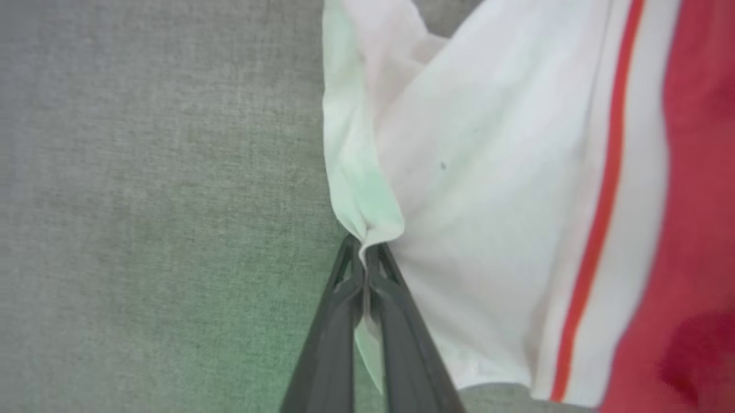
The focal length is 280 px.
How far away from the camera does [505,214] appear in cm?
9.2

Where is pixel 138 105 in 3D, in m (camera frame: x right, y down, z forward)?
(-0.091, -0.038, 0.110)

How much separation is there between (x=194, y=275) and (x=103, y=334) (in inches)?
2.11

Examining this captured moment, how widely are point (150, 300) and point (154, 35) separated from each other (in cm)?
10.7

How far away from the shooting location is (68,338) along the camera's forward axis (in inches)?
4.61

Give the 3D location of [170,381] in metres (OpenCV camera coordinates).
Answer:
(-0.080, 0.076, 0.113)

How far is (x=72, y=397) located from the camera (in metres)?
0.118

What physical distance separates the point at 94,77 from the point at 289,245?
10.7 centimetres

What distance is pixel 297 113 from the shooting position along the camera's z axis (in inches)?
4.11

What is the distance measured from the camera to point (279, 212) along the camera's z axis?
0.346 ft

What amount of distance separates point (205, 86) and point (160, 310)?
91 millimetres

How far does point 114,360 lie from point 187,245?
64 millimetres

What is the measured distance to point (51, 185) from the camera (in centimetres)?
11.3

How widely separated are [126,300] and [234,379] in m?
0.055

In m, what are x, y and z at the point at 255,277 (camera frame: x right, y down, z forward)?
(-0.041, 0.030, 0.107)

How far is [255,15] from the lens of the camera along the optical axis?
0.106 metres

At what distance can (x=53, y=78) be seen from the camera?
0.367 feet

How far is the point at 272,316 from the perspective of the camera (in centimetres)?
10.7
